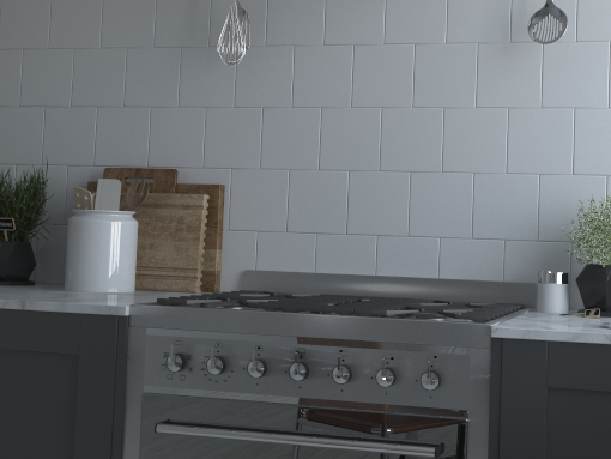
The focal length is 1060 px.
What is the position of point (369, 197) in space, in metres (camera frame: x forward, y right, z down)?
(2.76, 0.17, -0.08)

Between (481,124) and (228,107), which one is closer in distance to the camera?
(481,124)

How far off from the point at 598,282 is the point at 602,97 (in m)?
0.49

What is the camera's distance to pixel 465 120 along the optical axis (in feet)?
8.79

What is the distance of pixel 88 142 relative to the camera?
3.06 m

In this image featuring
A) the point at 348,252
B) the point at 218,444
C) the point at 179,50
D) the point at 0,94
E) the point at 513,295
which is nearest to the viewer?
the point at 218,444

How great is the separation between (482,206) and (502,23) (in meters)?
0.47

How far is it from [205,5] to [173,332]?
1.06 meters

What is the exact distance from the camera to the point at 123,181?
2.97 metres

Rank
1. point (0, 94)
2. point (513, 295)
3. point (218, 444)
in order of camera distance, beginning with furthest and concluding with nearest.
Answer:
point (0, 94)
point (513, 295)
point (218, 444)

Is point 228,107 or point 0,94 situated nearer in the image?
point 228,107

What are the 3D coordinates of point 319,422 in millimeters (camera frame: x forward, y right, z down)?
(2154, 30, 384)

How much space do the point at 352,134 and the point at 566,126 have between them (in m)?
0.56

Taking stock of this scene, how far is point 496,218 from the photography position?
2.65 meters

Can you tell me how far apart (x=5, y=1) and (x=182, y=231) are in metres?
0.92

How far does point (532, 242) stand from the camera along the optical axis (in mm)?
2613

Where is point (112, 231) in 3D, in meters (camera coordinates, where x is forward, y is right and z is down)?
(2.74, -0.48, 0.00)

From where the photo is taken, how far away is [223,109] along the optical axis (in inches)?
115

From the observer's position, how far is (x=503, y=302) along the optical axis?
2.62m

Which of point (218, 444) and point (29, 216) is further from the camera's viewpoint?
point (29, 216)

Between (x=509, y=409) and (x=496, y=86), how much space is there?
95cm

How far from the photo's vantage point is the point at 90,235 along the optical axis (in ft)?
8.97

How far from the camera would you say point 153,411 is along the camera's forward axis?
228 cm
